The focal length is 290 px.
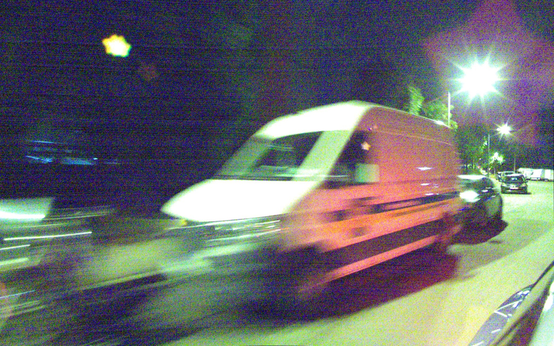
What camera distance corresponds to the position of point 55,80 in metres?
5.87

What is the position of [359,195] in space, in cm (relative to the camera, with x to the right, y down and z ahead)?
(108, 31, 359)

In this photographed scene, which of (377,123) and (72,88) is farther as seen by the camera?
(72,88)

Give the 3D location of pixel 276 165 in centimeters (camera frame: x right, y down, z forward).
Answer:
(5, -6, 418)

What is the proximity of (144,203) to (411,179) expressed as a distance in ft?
22.6

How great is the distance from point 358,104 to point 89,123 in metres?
5.92

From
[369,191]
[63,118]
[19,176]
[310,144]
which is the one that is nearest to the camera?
[310,144]

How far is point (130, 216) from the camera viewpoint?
714cm

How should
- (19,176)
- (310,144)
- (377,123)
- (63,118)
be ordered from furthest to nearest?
(19,176)
(63,118)
(377,123)
(310,144)

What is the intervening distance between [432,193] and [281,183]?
325 cm

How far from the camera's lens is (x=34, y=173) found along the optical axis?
644 inches

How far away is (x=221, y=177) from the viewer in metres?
4.39

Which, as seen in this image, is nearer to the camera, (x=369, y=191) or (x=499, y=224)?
(x=369, y=191)

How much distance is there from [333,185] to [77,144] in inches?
258

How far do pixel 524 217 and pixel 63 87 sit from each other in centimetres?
1432

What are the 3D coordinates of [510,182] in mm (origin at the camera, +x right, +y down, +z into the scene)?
(18817, 1007, 22725)

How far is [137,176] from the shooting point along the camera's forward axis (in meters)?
7.86

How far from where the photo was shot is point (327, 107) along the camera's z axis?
14.2 feet

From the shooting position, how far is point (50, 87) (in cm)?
660

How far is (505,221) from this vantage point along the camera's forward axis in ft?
30.0

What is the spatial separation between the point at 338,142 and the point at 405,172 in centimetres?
156

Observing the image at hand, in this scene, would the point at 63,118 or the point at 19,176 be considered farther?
the point at 19,176

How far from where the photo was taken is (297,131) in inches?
159
